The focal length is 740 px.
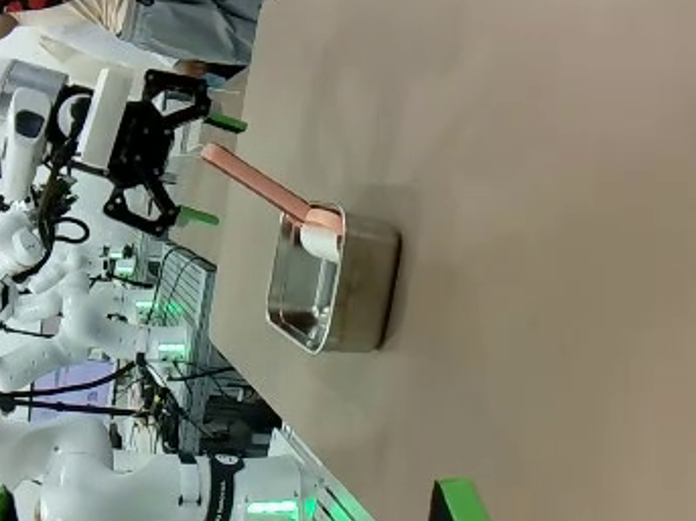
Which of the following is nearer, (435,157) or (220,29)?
(435,157)

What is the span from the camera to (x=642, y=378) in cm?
34.9

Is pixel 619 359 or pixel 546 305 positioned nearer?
pixel 619 359

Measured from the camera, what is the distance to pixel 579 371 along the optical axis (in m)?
0.393

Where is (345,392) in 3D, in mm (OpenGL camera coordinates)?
(-1, -121, -675)

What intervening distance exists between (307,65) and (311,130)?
109 millimetres

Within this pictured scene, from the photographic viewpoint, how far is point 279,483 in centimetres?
107.7

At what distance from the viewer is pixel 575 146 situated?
42.5cm

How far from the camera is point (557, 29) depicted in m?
0.452

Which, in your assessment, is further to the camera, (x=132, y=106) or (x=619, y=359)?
(x=132, y=106)

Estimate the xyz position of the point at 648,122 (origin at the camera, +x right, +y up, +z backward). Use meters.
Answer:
(0.162, 0.074, -0.369)

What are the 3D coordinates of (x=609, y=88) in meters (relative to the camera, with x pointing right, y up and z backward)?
(0.152, 0.099, -0.399)

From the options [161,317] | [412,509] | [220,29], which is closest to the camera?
[412,509]

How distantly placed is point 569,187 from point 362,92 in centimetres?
36.7

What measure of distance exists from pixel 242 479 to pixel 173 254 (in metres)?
1.874

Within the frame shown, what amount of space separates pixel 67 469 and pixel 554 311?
78.6 cm

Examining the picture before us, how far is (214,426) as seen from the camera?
2.338 meters

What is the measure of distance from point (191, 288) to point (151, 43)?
84.4 centimetres

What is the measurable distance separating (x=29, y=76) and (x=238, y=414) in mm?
1981

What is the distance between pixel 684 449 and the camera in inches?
12.31

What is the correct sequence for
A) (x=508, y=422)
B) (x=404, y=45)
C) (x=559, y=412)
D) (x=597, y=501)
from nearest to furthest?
(x=597, y=501) < (x=559, y=412) < (x=508, y=422) < (x=404, y=45)

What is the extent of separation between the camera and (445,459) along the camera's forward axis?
50.1 centimetres

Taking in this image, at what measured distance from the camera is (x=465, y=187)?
21.11 inches
